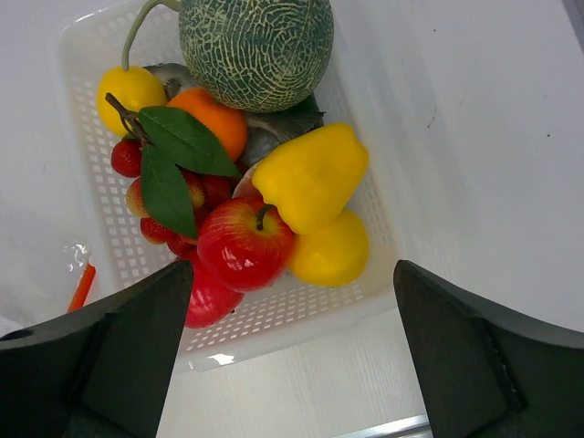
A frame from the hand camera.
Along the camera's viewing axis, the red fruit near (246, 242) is 280 millimetres out.
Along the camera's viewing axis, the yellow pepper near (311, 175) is 264 millimetres out.
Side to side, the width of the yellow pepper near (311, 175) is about 84 millimetres.
